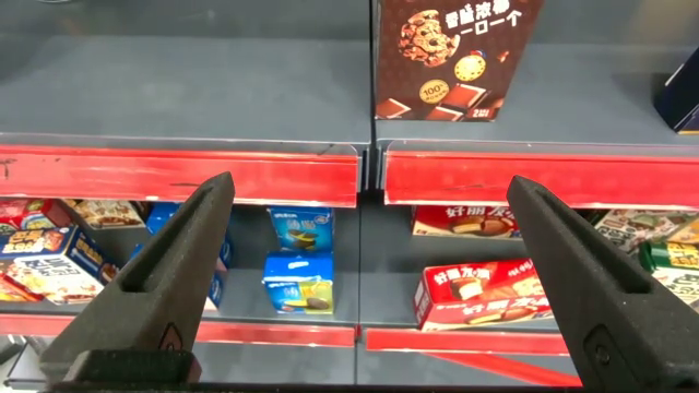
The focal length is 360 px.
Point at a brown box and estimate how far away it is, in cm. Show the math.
Position in the image: (452, 42)
Endpoints: (378, 60), (518, 60)
Span in the image = 518 - 378 = 140 px
Physical span: about 9.1 cm
Distance = focal length * physical span / span in the image = 360 * 9.1 / 140 = 23.4 cm
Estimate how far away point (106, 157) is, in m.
0.258
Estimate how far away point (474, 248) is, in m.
0.685
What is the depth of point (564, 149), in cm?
26.2
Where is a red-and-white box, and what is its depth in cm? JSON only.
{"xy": [488, 293], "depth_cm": 52.1}
